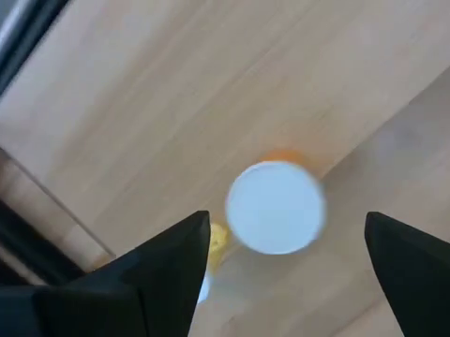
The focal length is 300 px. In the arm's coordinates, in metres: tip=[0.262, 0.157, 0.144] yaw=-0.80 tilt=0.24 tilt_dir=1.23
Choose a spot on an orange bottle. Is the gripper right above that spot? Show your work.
Orange bottle: pixel (275, 207)
Spot straight below the gripper: (291, 202)
Gap right in the image ≈ -0.008 m
Gap up in the image ≈ -0.002 m
Image right, in the arm's axes = (cos(yaw), sin(yaw)) = (cos(-0.80), sin(-0.80)) = (0.697, -0.717)
Image up, in the arm's axes = (-sin(yaw), cos(yaw)) = (0.717, 0.697)
Move = gap right × image right + gap up × image up = -0.008 × (0.697, -0.717) + (-0.002) × (0.717, 0.697) = (-0.007, 0.004) m
Target = tip + move = (0.262, 0.157) + (-0.007, 0.004) = (0.255, 0.161) m
Length of the move = √((-0.007)² + 0.004²) = 0.008 m
Lined up (within 0.02 m)? 0.008 < 0.02, so yes
